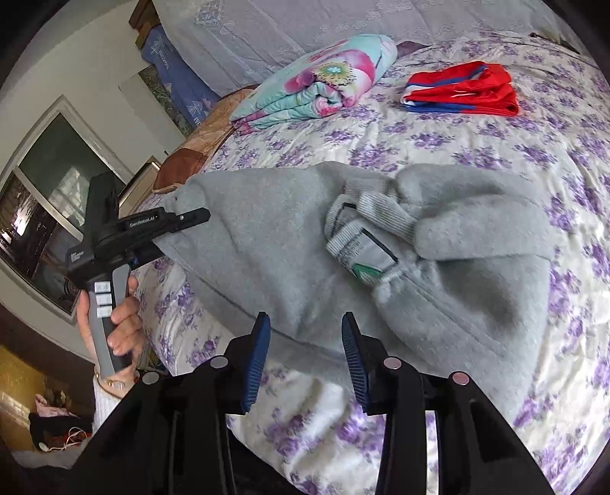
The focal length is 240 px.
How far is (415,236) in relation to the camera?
0.15 m

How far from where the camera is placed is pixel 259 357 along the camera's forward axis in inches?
3.52

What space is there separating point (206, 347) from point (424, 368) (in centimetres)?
22.0

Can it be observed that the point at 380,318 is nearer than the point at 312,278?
Yes

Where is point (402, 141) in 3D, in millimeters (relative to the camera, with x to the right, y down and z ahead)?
(142, -175, 296)

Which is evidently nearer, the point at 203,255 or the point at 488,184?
the point at 488,184

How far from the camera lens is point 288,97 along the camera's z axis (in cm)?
47.6

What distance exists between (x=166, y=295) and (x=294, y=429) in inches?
11.69

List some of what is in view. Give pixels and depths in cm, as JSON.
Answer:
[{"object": "grey pants", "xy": [381, 243], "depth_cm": 17.6}, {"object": "floral bed", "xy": [476, 137], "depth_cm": 23.0}]

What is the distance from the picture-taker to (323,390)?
0.16 metres

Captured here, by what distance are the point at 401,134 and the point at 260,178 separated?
0.751 ft

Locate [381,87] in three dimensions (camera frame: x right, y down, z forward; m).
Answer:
(0.187, -0.429, 0.445)

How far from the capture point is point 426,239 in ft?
0.46

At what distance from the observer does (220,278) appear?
0.813 ft

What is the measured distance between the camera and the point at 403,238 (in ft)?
0.53

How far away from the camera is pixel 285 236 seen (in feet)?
0.80

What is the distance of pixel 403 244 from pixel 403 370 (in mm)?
113

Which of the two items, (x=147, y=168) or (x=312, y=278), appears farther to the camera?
(x=147, y=168)
